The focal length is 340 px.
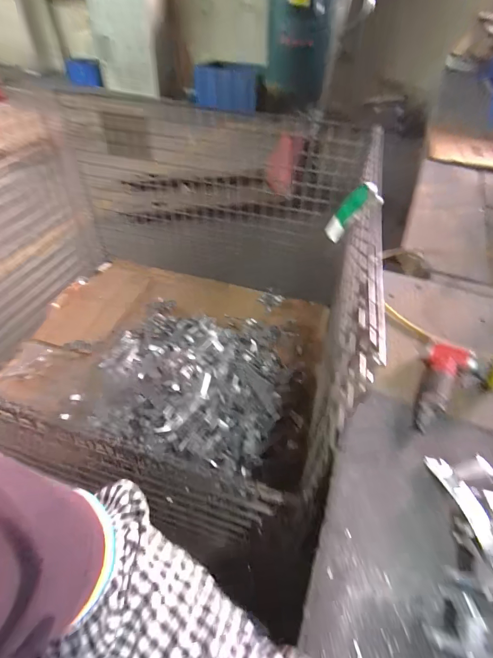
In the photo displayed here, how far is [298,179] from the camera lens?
3.930 feet

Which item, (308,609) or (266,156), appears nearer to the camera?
(308,609)

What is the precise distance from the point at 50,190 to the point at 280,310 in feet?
3.282

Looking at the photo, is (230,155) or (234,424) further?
(230,155)

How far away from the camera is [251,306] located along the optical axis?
4.881 ft

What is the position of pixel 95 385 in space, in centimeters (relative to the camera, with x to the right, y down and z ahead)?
(-53.1, 20.0, 120.8)

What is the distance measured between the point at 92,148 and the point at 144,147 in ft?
0.783

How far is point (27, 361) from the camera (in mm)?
1242

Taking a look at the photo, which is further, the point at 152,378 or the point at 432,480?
the point at 152,378

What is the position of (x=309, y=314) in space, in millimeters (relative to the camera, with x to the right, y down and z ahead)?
(275, -64, 1499)

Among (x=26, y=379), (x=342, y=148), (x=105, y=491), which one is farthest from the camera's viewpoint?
(x=26, y=379)

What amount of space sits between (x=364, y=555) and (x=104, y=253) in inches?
65.52

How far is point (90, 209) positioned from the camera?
158.5 cm

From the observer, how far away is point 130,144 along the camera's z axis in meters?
1.293

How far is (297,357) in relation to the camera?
52.80 inches

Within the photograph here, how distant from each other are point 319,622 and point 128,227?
164.2cm

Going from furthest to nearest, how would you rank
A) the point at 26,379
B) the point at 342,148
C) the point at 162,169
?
the point at 162,169, the point at 26,379, the point at 342,148

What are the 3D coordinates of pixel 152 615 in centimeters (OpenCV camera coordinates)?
(-6.7, 20.4, 24.5)

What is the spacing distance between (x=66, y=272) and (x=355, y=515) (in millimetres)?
1474

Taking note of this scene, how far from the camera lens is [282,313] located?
1493 mm

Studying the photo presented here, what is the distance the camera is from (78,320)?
1.445 metres

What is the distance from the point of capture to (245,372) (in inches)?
39.95

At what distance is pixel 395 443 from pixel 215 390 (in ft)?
1.853
